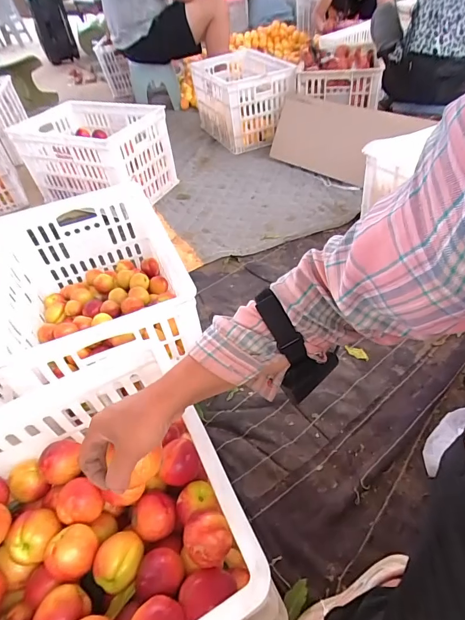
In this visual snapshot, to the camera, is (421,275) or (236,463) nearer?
(421,275)

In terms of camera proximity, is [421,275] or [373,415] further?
[373,415]

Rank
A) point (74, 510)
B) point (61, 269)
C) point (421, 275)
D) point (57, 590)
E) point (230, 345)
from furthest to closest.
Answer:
point (61, 269), point (74, 510), point (57, 590), point (230, 345), point (421, 275)

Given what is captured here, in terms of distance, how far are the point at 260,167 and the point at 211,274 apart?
672 mm

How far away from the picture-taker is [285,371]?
40.5 cm

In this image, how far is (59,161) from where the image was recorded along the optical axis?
1.31m

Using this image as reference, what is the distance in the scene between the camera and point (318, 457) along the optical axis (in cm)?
68.3

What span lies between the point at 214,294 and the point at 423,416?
59.6 cm

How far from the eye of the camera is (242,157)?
1.61 metres

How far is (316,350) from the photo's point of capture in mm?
376

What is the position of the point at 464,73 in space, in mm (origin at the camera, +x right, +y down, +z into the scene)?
(845, -860, 1305)

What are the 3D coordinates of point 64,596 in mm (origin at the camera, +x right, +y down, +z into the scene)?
(-182, 312, 406)

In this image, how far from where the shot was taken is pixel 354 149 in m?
1.59

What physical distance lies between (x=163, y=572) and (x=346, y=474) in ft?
1.24

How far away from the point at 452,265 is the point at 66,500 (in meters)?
0.51

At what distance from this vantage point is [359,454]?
2.237ft

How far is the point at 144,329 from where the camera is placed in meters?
0.64

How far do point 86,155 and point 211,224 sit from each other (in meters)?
0.47

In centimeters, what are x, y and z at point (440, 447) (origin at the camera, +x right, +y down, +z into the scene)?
(36.1, 23.7, 62.4)

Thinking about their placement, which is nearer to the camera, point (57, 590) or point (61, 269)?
point (57, 590)

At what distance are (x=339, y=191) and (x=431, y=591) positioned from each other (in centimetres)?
126.9

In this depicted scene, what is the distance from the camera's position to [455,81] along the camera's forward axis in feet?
4.31

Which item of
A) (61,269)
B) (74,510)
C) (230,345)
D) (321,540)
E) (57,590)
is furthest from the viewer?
(61,269)
